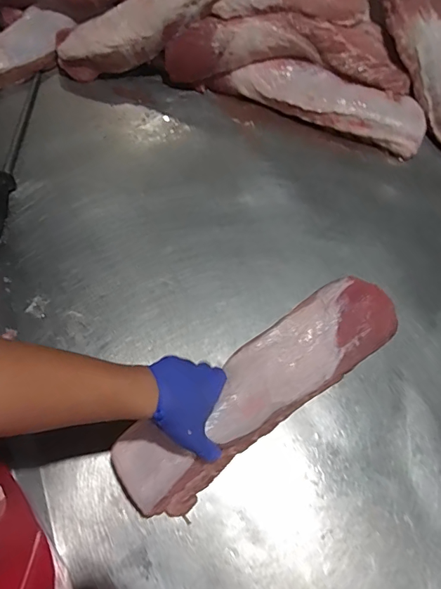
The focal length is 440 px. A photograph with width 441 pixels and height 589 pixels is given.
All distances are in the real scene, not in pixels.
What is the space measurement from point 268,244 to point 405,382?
0.297 meters

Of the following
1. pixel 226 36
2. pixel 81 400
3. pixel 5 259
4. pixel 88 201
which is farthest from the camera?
pixel 226 36

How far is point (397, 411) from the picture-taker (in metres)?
0.610

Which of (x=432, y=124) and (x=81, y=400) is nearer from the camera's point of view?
(x=81, y=400)

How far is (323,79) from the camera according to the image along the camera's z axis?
2.762 feet

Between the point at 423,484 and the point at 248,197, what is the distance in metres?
0.510

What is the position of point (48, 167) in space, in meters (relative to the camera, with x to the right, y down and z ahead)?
(-0.297, -0.219, 0.751)

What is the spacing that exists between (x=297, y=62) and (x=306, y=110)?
0.341ft

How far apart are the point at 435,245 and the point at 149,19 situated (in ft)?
2.157

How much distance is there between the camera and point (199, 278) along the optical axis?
0.689m

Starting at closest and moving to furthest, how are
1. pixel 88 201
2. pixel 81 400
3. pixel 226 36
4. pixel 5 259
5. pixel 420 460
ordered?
pixel 81 400 → pixel 420 460 → pixel 5 259 → pixel 88 201 → pixel 226 36

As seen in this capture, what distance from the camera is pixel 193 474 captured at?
527mm

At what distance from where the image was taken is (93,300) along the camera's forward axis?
663 millimetres

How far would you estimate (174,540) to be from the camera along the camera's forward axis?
1.728 ft

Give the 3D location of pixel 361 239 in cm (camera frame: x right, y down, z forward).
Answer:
(24.0, -9.4, 73.9)

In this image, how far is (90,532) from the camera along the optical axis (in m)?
0.524

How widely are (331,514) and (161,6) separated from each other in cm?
87.7

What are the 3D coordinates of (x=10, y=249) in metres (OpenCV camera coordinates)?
(-0.327, -0.071, 0.679)

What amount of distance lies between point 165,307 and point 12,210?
304 millimetres

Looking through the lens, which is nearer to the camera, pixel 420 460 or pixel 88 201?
pixel 420 460

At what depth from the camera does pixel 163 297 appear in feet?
2.208

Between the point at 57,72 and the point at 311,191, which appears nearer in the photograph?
the point at 311,191

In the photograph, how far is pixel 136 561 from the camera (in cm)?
51.3
